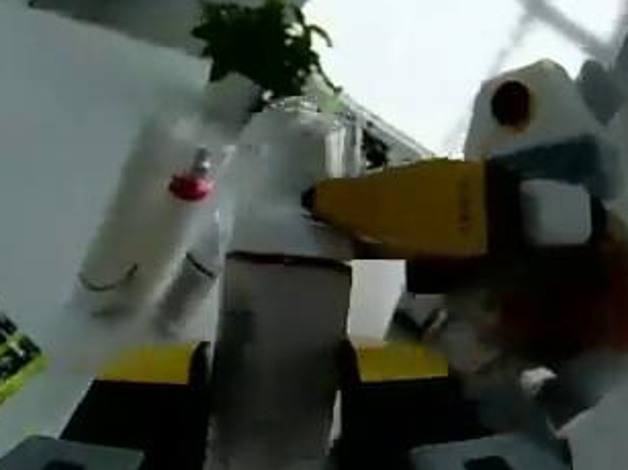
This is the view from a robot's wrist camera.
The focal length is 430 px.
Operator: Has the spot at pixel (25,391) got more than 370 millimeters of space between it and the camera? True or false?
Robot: false
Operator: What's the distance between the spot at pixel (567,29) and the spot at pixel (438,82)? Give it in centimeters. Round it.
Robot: ~85 centimeters
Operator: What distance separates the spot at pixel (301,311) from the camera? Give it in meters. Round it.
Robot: ~0.10 meters
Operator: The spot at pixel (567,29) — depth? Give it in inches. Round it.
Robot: ~75 inches
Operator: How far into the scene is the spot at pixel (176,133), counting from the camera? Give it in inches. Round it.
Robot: ~10 inches
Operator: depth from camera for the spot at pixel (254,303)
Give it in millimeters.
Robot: ~102 millimeters
